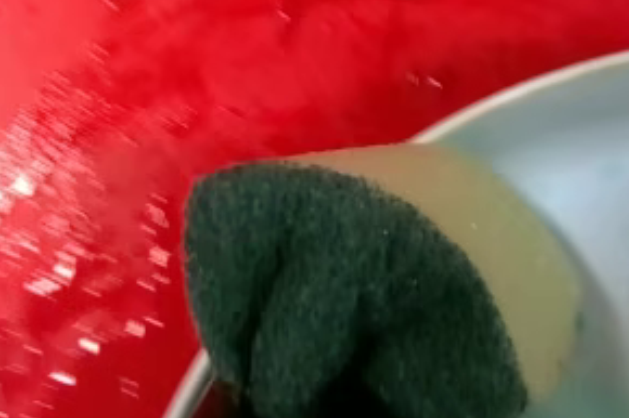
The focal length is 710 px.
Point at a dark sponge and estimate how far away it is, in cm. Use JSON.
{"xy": [339, 295], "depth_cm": 8.3}
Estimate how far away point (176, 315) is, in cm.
11.6
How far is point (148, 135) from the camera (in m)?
0.12
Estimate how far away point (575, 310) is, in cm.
10.8
